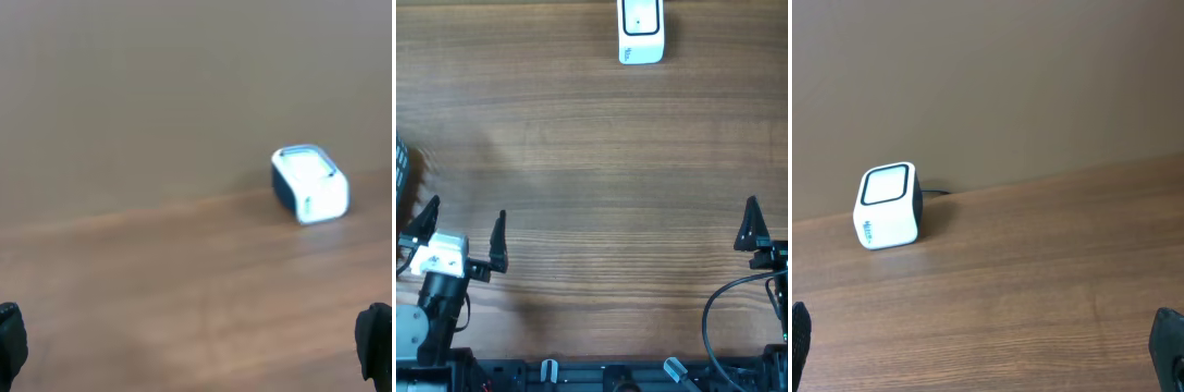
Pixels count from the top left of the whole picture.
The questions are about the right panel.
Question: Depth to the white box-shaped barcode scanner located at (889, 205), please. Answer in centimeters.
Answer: ~50.5 centimeters

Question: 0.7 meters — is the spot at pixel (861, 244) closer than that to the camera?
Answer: Yes

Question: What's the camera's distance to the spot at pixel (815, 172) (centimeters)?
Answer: ~64.1 centimeters

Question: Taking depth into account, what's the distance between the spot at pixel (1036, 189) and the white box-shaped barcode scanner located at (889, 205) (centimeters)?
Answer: ~24.1 centimeters

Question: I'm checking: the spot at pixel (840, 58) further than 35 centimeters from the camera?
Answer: Yes

